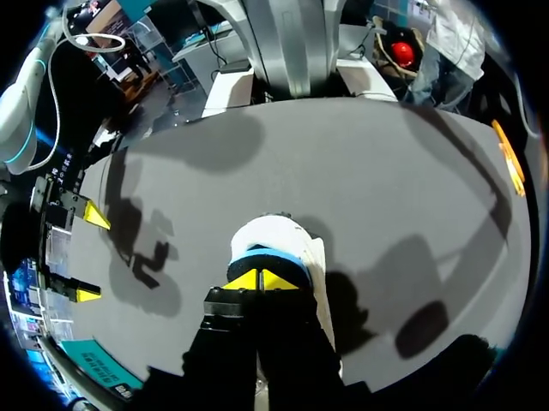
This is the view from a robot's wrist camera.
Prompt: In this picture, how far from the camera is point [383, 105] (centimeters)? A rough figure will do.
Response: 26 centimeters.

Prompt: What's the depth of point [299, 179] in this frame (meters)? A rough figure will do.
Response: 0.25 meters.

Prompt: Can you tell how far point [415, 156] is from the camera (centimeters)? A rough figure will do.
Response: 21 centimeters.

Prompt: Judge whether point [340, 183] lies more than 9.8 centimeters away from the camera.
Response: Yes.

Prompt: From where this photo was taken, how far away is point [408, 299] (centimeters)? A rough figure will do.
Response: 16 centimeters.

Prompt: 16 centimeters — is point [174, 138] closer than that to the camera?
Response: No.

